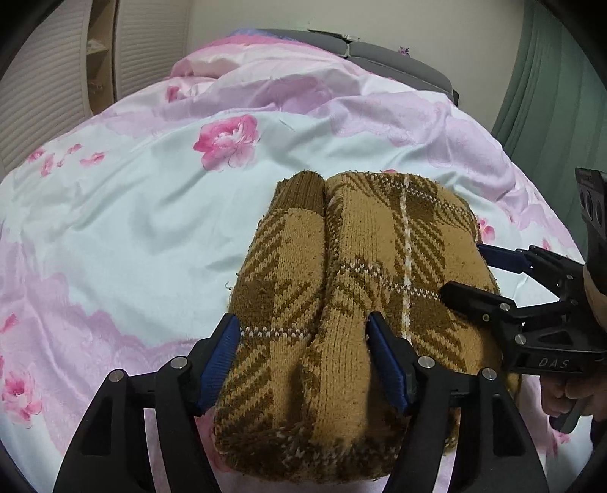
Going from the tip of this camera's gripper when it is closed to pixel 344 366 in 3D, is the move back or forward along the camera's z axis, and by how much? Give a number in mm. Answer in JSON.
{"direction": "back", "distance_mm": 43}

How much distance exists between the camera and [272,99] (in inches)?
10.78

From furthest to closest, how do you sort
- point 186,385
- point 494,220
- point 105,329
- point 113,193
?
point 494,220
point 113,193
point 105,329
point 186,385

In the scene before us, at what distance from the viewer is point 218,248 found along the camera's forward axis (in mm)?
168

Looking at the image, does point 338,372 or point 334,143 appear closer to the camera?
point 338,372

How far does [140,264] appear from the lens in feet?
0.478

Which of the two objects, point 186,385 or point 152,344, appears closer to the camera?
point 186,385

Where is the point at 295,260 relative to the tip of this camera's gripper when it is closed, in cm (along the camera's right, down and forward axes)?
(-0.3, -3.4, 0.3)

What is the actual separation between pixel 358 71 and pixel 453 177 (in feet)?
0.757

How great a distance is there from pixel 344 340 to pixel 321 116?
0.249 metres

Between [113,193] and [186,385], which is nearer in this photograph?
[186,385]

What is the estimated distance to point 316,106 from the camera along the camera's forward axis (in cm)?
26.5

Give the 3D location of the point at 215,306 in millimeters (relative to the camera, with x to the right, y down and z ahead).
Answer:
(-57, 32, 146)

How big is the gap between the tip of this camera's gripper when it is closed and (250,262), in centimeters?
4.5

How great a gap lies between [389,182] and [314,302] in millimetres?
118

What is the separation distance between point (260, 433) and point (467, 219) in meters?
0.226

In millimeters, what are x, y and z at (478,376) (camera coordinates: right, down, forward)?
(67, 44, 60)

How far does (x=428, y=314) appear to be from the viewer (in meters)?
0.121

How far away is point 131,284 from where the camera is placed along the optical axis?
13.4 centimetres

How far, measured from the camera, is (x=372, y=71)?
119.6cm

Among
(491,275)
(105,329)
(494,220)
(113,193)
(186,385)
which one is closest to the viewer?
(186,385)

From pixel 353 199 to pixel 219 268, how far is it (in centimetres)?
10.6

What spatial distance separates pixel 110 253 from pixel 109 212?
55 millimetres

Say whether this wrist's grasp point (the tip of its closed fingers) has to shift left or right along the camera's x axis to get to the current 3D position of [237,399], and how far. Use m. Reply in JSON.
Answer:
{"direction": "left", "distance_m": 0.028}

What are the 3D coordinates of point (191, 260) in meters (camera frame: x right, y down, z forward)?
(-0.080, 0.002, 0.158)

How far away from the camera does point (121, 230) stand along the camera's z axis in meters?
0.158

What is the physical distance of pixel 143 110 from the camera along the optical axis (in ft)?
1.106
